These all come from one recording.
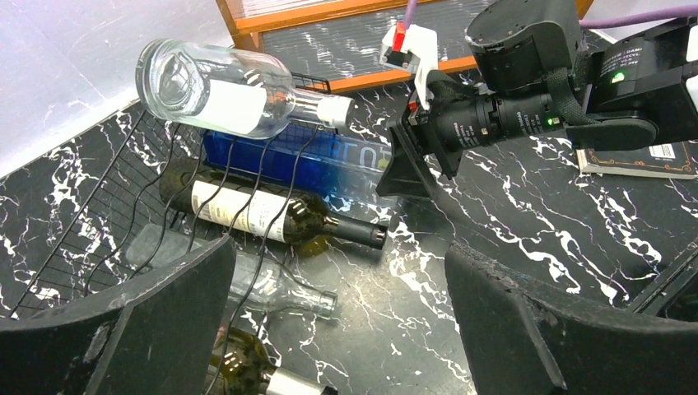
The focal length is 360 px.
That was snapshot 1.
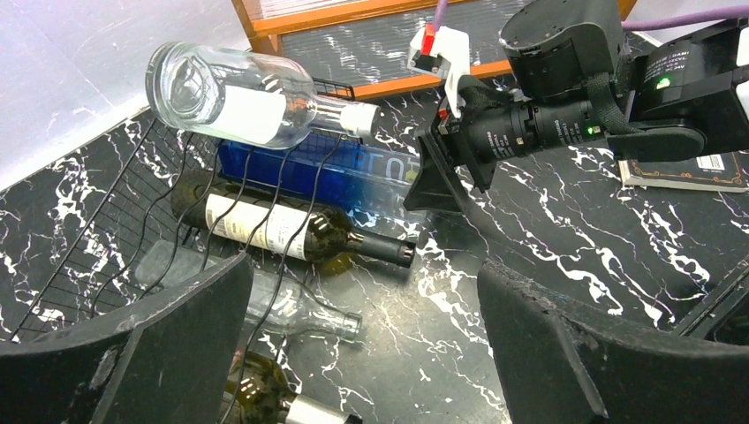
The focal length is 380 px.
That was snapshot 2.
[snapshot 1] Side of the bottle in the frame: left.
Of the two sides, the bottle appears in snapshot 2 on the left.
